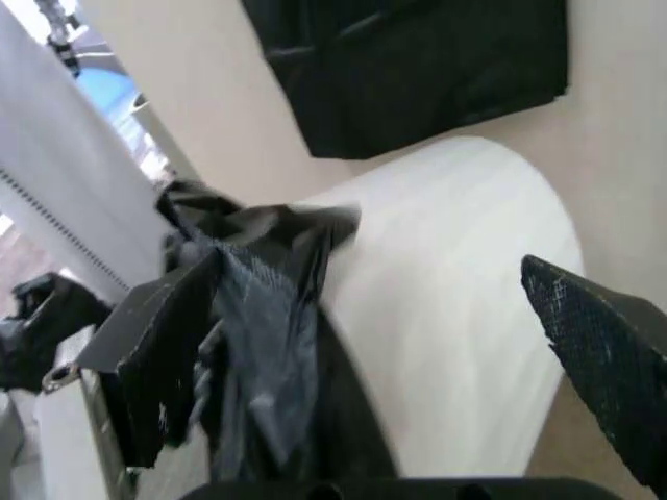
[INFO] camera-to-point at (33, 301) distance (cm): 115.8
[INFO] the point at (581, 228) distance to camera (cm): 42.5
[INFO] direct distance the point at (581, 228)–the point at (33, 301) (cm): 152.9
